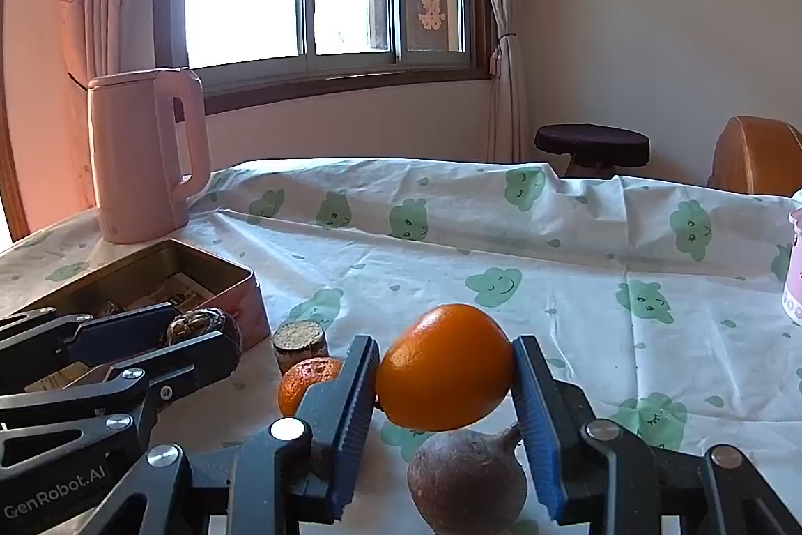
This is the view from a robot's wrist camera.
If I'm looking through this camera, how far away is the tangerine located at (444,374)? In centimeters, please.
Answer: About 10.2 centimeters
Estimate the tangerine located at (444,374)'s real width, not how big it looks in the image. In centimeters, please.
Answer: About 3.8 centimeters
